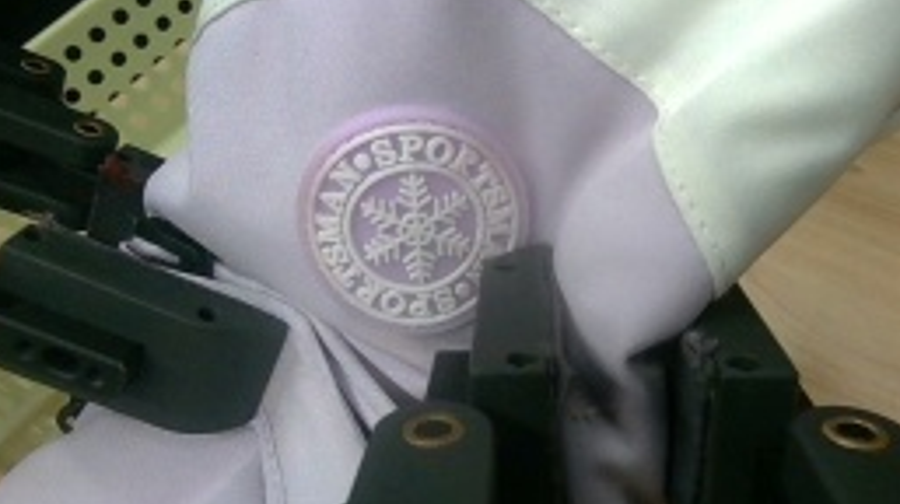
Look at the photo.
[request] the round snowflake badge @ (x=414, y=211), width
[millimetres] Roughly is fine.
[reply] ~23 millimetres
[request] From this vantage point, how far off is the round snowflake badge @ (x=414, y=211) (millimetres)? Roughly is fine.
[reply] ~94 millimetres
